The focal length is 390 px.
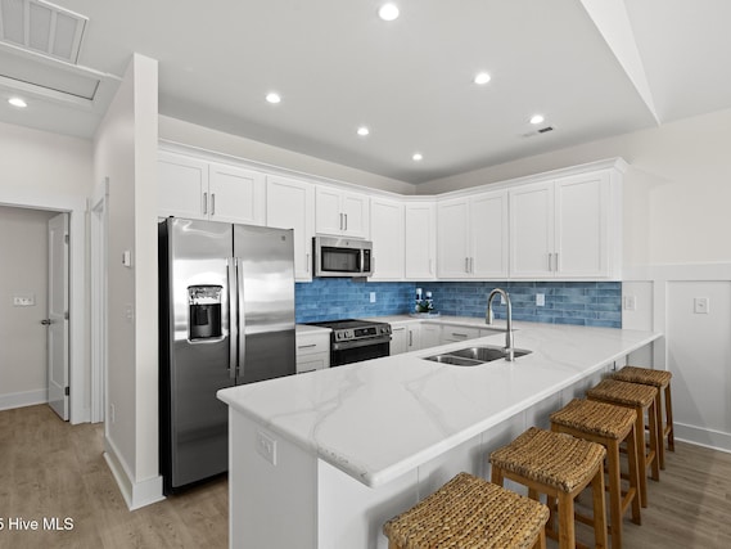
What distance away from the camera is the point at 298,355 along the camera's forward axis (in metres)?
3.17

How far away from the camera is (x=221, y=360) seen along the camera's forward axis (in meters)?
2.54

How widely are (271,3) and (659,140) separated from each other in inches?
127

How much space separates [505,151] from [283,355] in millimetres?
2906

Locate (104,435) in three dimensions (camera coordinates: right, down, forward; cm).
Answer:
(-210, 129, 316)

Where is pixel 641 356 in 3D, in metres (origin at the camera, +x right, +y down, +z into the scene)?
(2.36, 0.70, 3.33)

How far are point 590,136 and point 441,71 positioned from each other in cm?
190

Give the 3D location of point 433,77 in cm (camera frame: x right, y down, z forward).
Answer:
(44, -126, 251)

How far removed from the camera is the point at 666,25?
8.00 feet

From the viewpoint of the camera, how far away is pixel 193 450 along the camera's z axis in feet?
7.96

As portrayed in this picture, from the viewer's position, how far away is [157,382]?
2.38 meters

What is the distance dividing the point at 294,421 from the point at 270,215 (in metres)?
2.48

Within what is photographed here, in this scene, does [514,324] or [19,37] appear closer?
[19,37]

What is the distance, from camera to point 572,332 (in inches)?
126

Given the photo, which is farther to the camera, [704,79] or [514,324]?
[514,324]

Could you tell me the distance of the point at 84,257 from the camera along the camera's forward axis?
3.73 meters

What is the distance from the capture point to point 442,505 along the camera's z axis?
1.19 metres

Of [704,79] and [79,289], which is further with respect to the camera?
[79,289]

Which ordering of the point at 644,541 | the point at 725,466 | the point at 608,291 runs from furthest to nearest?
the point at 608,291 → the point at 725,466 → the point at 644,541

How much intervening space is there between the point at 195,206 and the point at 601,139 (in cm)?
358

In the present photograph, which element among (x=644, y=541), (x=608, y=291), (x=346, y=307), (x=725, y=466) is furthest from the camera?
(x=346, y=307)

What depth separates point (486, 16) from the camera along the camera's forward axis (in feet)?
6.31

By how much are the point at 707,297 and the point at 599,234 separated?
0.90 m
